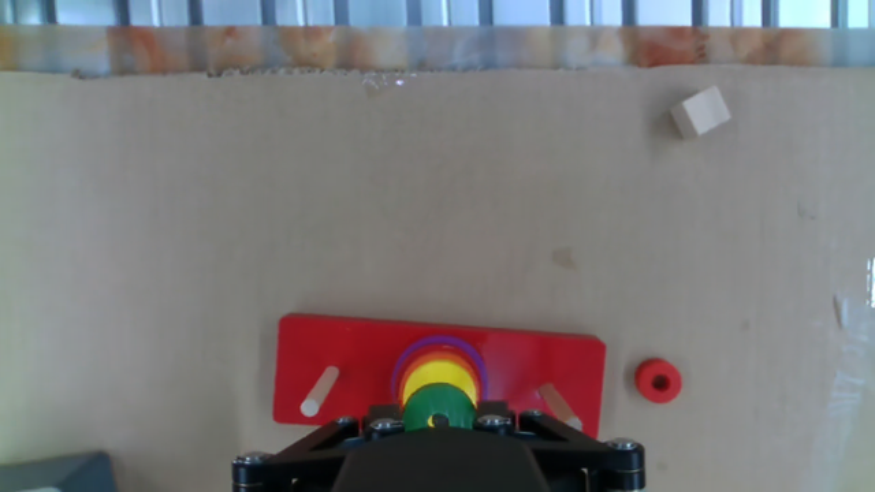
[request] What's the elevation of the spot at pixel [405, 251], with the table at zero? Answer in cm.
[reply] 0.0 centimeters
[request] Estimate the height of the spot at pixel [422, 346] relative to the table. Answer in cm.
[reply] 2.3 centimeters
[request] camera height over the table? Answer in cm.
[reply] 34.7 centimeters
